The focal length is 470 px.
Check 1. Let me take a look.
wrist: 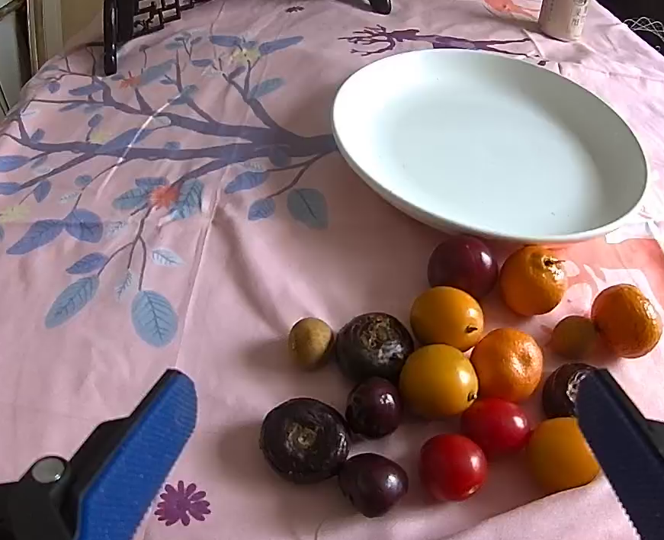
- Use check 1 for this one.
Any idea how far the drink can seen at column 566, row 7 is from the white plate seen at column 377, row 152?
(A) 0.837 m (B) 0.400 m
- (B)
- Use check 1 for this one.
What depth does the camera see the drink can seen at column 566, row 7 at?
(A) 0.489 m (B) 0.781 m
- (A)
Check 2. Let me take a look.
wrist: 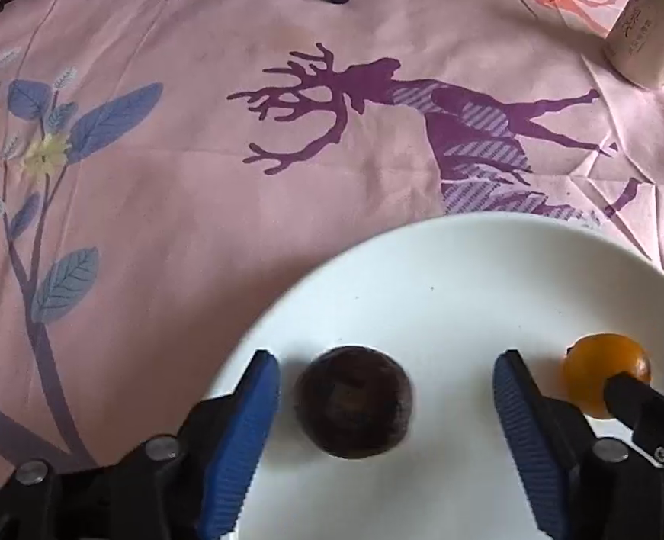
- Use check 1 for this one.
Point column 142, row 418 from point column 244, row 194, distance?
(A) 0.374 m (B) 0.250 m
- (B)
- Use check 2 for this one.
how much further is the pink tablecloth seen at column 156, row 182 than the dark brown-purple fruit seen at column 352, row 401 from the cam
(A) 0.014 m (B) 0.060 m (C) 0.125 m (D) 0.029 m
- (B)
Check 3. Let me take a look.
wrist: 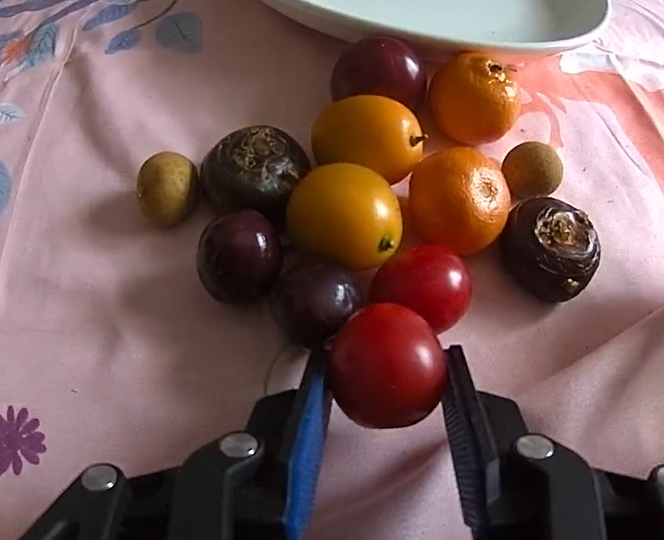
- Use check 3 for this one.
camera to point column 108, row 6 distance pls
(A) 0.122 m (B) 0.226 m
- (B)
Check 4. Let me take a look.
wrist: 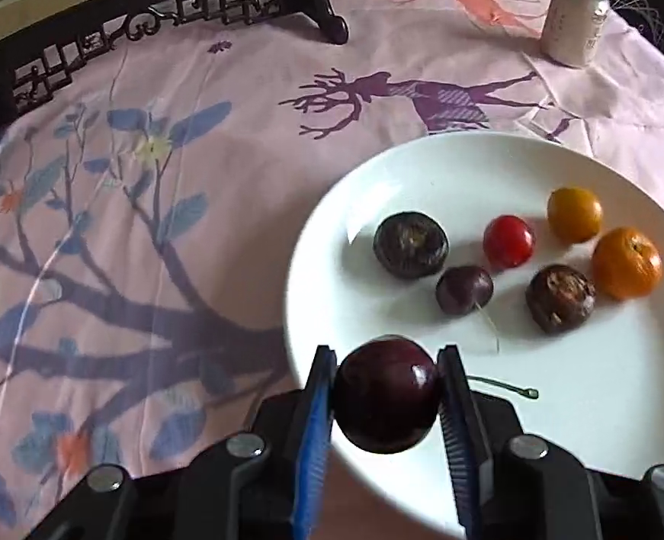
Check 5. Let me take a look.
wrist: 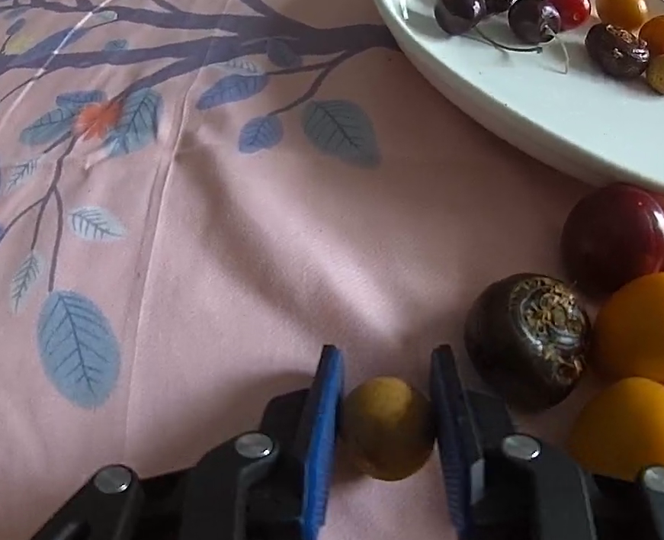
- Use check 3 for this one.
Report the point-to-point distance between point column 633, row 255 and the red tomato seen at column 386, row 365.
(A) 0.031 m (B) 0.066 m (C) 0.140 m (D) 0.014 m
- (C)
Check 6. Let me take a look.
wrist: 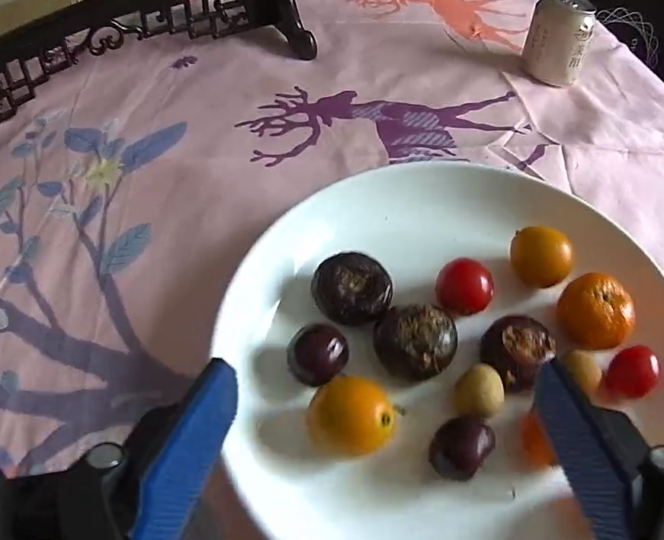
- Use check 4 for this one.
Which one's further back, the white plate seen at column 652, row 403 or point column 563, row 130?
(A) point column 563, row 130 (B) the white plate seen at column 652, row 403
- (A)
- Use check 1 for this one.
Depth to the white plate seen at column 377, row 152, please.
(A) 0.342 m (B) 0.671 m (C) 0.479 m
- (A)
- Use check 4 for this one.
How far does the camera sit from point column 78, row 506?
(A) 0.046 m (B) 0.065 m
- (B)
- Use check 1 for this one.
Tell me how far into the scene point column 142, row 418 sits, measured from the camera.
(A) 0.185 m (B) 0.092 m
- (B)
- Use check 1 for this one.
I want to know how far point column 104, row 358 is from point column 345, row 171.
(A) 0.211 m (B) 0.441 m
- (A)
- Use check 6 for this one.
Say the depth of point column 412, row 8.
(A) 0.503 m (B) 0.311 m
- (A)
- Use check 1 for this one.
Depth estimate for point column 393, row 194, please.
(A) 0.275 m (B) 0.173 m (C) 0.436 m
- (A)
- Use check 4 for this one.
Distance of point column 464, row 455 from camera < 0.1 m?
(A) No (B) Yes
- (B)
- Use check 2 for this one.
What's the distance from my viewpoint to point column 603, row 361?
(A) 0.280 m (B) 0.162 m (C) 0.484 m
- (B)
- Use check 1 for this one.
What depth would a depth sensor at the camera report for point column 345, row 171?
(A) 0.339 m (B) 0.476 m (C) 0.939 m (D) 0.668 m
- (A)
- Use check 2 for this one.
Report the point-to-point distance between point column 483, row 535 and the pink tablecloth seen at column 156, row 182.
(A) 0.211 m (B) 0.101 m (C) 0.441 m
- (A)
